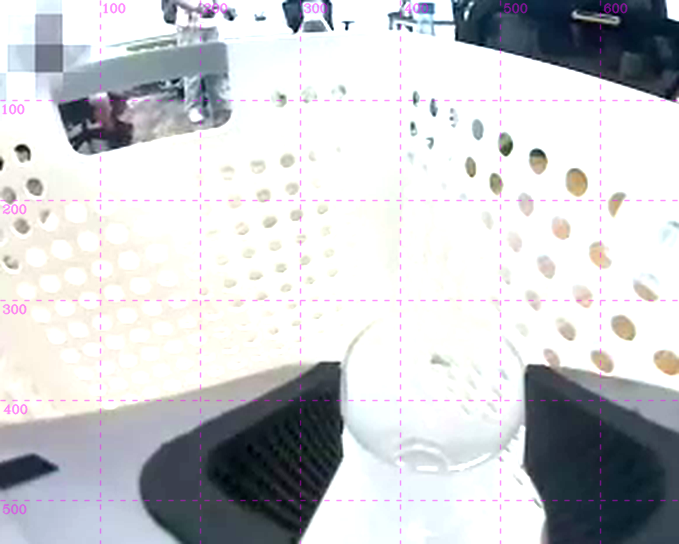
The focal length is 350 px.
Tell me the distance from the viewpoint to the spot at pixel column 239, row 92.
About 0.154 meters
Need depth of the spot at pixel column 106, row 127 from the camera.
About 2.851 meters
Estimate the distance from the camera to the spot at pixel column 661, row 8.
About 0.371 meters
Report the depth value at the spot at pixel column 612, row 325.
About 0.086 meters
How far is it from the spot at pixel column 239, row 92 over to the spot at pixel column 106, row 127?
About 3.578 meters
